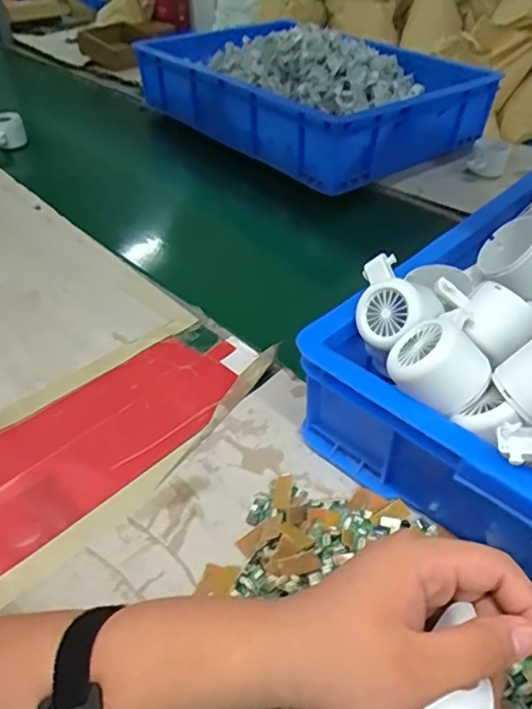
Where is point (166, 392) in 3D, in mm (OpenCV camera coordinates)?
(-99, 37, 541)

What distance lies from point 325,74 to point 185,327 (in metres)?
0.557

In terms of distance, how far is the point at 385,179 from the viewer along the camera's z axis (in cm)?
86.2

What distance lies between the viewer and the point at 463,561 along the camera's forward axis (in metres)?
0.262

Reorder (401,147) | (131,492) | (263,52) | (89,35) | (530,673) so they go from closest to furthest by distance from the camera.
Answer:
(530,673)
(131,492)
(401,147)
(263,52)
(89,35)

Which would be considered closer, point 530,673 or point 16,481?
point 530,673

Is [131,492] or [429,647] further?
[131,492]

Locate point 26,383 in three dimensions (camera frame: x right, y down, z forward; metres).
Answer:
(-0.251, 0.031, 0.570)

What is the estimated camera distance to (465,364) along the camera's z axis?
0.358m

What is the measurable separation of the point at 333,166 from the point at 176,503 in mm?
576

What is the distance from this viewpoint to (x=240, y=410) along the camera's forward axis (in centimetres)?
52.5

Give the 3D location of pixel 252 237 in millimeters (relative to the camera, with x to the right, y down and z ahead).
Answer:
(-22, -193, 897)

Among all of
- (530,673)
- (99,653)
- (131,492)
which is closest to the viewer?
(99,653)

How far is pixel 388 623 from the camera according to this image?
0.244 meters

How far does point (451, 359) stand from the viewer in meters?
0.354

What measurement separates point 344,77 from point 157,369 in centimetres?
64.8

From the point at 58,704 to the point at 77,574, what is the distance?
0.459 feet

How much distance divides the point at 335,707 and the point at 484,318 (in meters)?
0.280

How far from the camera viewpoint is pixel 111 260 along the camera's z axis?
751 millimetres

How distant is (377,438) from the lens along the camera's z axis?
422 mm

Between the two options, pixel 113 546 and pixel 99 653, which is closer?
pixel 99 653

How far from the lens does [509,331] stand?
15.90 inches

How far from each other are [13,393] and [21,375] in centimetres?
2.6
